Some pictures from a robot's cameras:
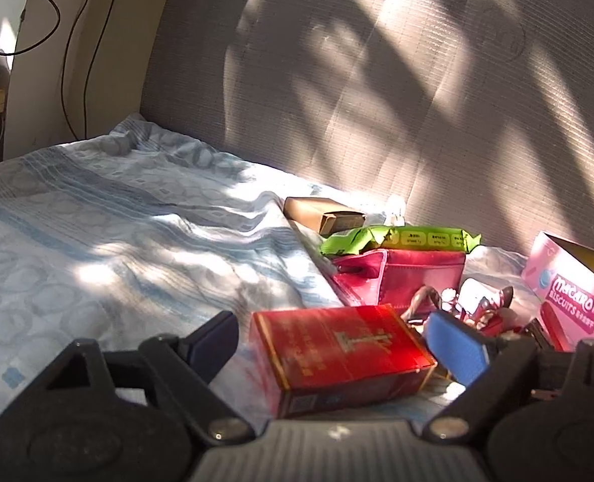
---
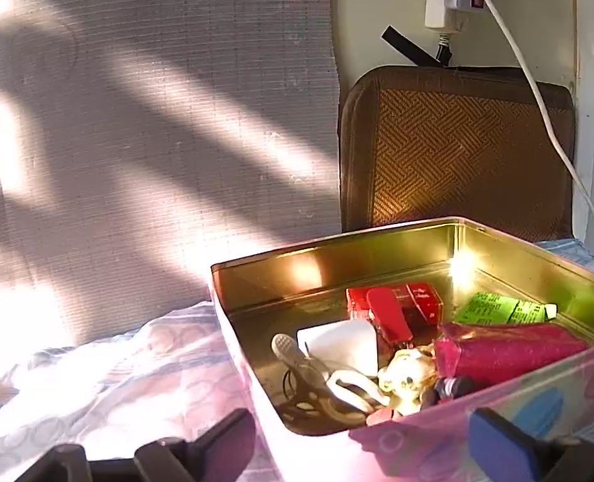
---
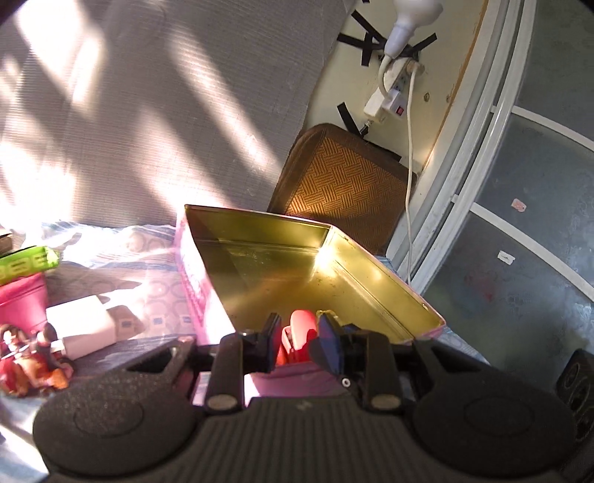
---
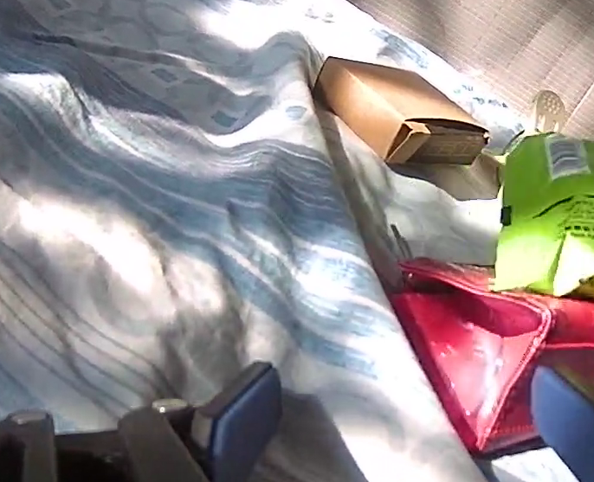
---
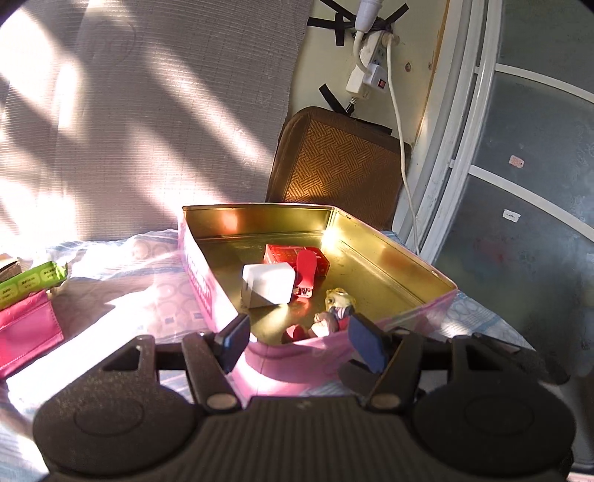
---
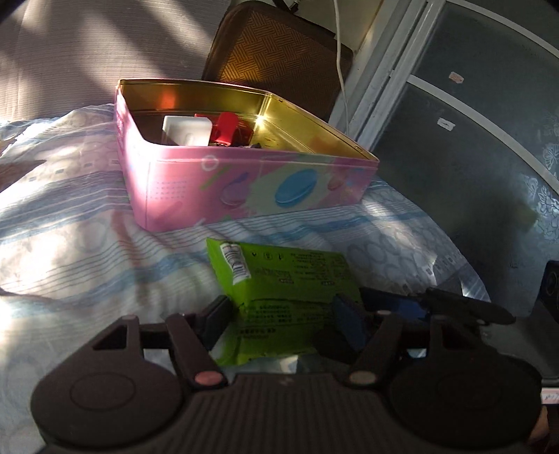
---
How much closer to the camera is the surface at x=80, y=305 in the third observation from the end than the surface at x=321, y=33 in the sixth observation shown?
0.282m
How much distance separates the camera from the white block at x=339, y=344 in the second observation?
0.345m
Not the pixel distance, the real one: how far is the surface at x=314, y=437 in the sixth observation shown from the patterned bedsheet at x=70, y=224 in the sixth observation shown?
0.215m
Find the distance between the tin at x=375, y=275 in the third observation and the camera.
0.473m
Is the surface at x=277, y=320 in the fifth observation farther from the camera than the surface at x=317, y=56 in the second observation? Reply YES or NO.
NO
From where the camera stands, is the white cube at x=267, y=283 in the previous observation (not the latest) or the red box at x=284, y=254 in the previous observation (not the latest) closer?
The white cube
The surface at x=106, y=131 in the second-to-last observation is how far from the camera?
0.287m
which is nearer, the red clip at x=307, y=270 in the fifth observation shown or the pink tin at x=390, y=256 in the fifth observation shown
The red clip
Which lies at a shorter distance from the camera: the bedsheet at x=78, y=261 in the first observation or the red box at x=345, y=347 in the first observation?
The red box
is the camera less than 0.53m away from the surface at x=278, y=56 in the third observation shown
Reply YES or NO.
YES
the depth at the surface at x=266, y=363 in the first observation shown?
0.173m
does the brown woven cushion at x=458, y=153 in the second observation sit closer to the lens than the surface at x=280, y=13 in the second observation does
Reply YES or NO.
NO
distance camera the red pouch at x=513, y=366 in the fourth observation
0.174m
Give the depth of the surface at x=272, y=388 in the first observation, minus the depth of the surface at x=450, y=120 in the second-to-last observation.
-0.411m
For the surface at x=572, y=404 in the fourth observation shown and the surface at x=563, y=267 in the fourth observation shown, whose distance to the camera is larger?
The surface at x=563, y=267 in the fourth observation shown
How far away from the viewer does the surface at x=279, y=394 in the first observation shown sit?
0.157m
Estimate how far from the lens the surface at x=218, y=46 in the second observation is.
0.445m
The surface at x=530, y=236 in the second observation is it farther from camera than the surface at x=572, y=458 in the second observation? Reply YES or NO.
YES
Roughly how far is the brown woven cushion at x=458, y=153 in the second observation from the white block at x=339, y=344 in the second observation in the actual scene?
0.309m
